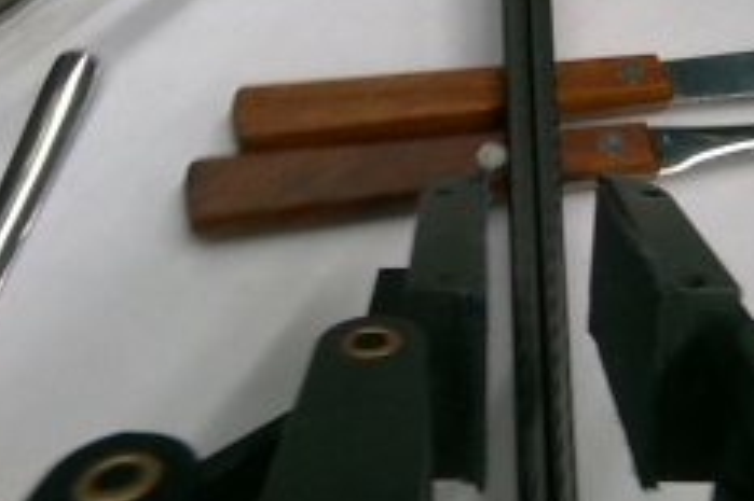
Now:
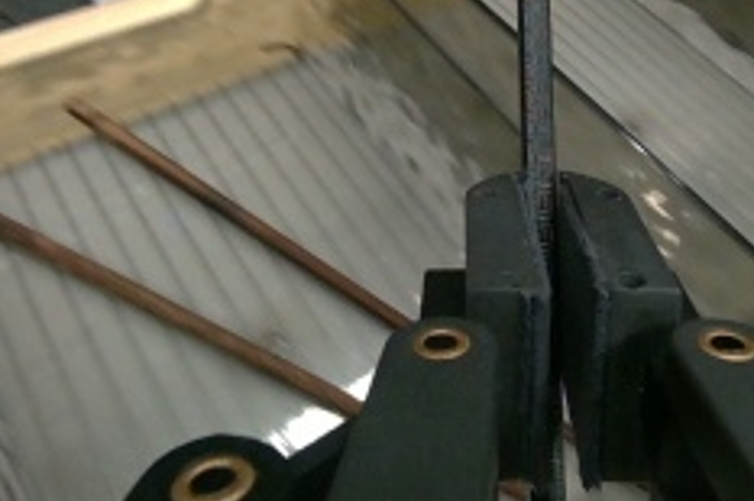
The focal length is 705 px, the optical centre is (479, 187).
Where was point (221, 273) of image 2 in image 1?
out of view
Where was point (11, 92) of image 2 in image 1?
out of view
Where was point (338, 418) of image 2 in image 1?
out of view
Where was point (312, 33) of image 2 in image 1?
out of view
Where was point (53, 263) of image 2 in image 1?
out of view
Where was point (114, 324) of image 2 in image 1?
out of view
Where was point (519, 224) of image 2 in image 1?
on the gripper
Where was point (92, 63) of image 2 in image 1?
out of view
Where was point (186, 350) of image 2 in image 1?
out of view
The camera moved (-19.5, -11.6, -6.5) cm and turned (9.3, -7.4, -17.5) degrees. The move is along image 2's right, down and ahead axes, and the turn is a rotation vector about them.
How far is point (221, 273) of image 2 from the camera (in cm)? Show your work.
In image 1: out of view, so can't triangulate
Depth by eye ≈ 24.1 cm
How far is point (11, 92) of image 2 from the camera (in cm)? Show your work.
In image 1: out of view, so can't triangulate
Depth by eye ≈ 24.8 cm
